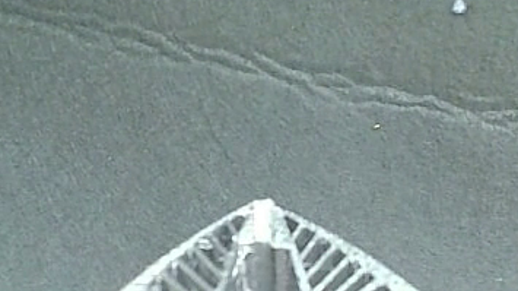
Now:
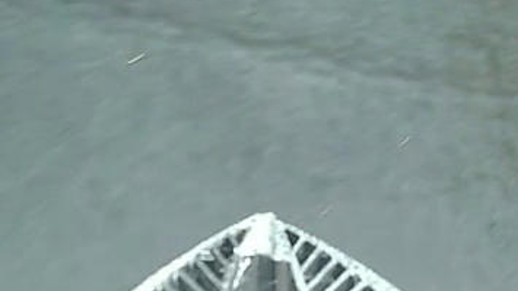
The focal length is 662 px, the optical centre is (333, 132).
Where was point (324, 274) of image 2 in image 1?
on the gripper
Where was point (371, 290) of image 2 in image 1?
on the gripper
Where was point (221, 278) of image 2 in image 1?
on the gripper
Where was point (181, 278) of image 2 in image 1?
on the gripper
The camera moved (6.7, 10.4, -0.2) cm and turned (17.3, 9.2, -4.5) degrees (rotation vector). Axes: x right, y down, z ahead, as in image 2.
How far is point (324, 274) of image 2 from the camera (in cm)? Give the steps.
Same point in image 1: it moves with the camera, so can't triangulate
Depth by eye ≈ 11.3 cm
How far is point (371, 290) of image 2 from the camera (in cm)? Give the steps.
Same point in image 1: it moves with the camera, so can't triangulate
Depth by eye ≈ 10.7 cm
